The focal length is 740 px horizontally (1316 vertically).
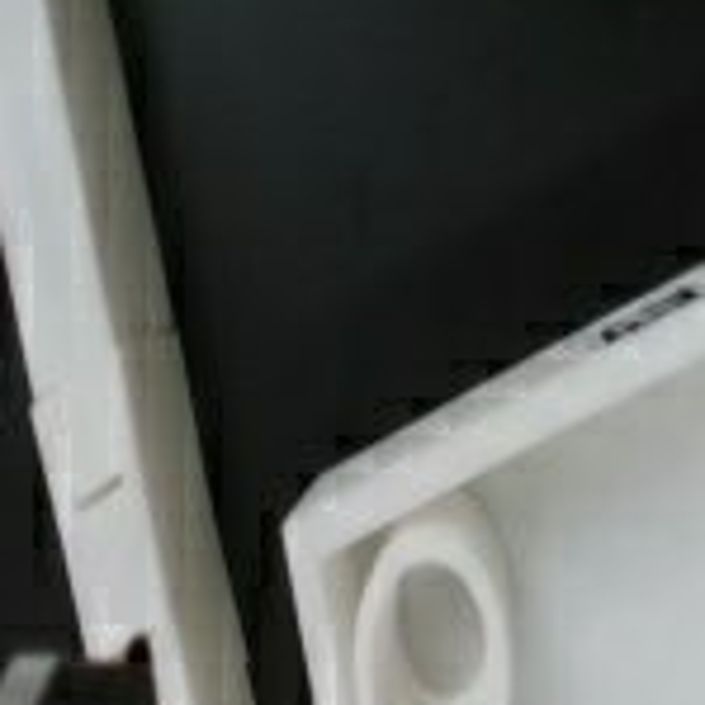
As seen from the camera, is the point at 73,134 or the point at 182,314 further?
the point at 182,314

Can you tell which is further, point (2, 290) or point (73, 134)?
point (2, 290)

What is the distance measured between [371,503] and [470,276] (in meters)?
0.043

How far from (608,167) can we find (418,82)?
47 mm

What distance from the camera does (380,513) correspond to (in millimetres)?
160

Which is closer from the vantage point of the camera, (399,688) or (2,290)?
(399,688)

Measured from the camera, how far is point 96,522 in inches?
6.71

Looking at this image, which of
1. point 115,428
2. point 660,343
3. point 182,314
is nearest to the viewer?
point 660,343

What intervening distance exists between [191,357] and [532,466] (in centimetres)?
8.7

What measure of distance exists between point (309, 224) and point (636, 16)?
8.4 cm

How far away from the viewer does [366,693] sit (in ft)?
0.524

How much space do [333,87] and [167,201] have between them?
4.6 cm

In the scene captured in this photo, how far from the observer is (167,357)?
0.188 meters

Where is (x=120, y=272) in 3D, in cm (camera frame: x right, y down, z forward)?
(-5.3, -1.1, 17.7)

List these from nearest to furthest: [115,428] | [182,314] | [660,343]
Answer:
[660,343], [115,428], [182,314]

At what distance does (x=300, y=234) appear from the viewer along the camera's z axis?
0.189 metres

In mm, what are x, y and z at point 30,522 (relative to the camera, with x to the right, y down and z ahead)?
(-84, 25, 206)

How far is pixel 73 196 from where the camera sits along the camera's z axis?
17.0cm

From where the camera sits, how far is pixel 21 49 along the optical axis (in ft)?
0.558

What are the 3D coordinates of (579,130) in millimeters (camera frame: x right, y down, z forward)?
(54, -30, 174)

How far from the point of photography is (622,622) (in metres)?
0.174

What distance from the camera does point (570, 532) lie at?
175 mm

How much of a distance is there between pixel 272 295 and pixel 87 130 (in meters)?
0.047
